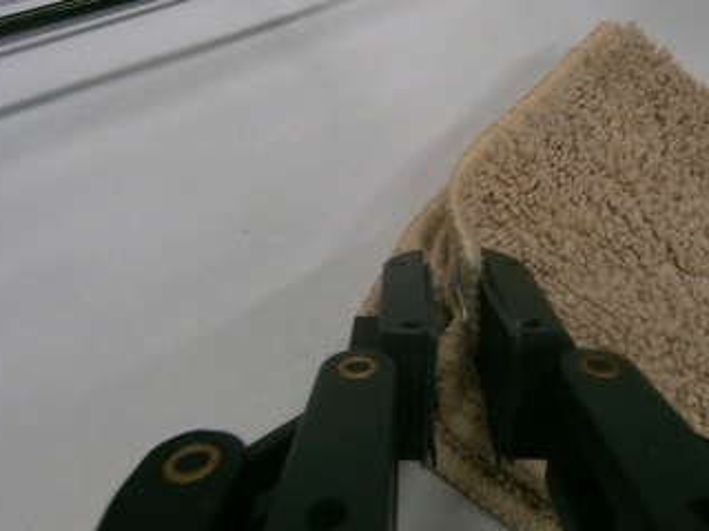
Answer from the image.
- Is the spot at pixel (324, 125) at a shallower depth than the spot at pixel (453, 439)? (yes/no)
= No
- Which is nearer to the camera, would you say: the spot at pixel (453, 25) or the spot at pixel (207, 419)?
= spot at pixel (207, 419)
- Estimate the camera's range to the spot at pixel (3, 317). Measure in cm. Just the number.
= 10.8
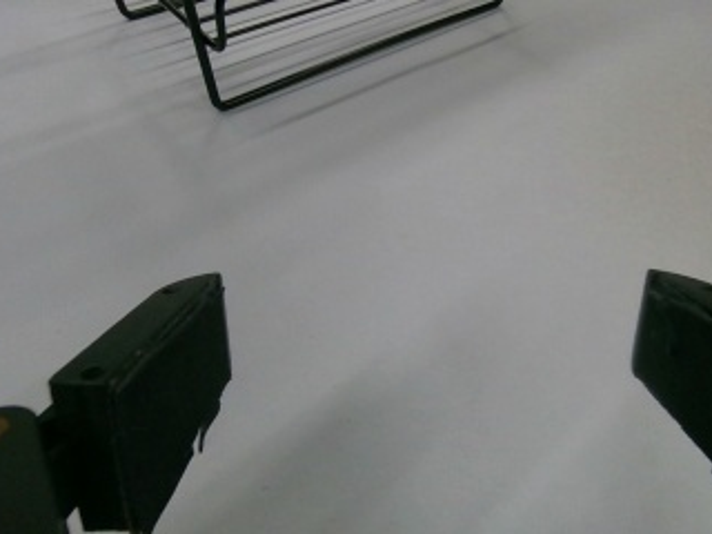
- Is the spot at pixel (655, 167) at a shallower depth than the spot at pixel (196, 479)? (yes/no)
= No
- Which is nearer to the camera, would you say: the spot at pixel (648, 497) or the spot at pixel (14, 199)?
= spot at pixel (648, 497)
- Estimate the camera's range to the spot at pixel (274, 23). Measure in cm. Just the number.
= 27.7
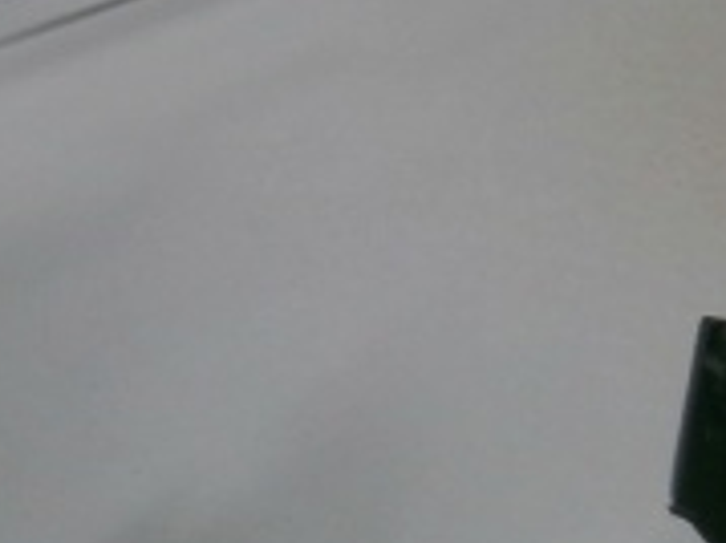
- Is the spot at pixel (549, 528) at a shallower depth than the spot at pixel (407, 74)? (yes/no)
= Yes
- Which is nearer to the camera, would you say: the spot at pixel (204, 42) or the spot at pixel (91, 407)?
= spot at pixel (91, 407)
- Estimate the camera's range to the spot at pixel (509, 536). Measure in cm. Just the number.
= 15.6
